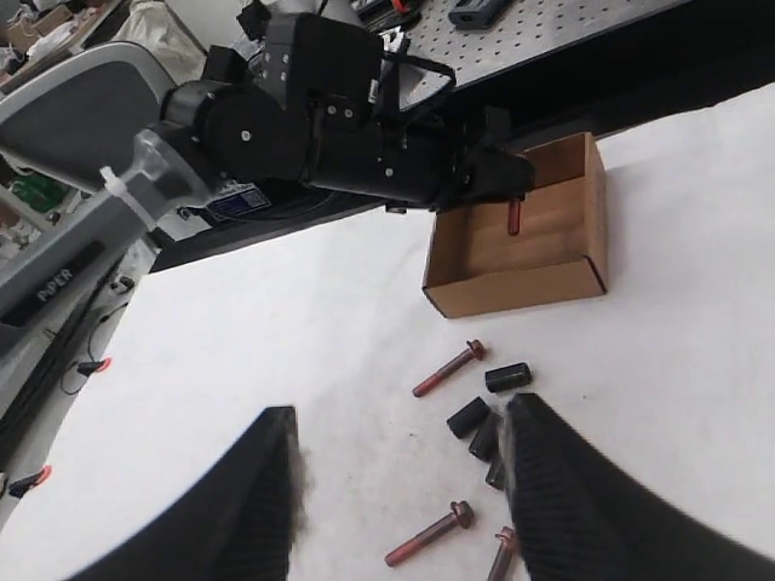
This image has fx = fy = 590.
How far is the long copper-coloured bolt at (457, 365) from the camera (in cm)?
53.0
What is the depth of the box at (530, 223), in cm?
51.9
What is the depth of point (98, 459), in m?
0.71
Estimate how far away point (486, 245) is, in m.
0.58
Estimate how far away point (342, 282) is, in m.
0.67
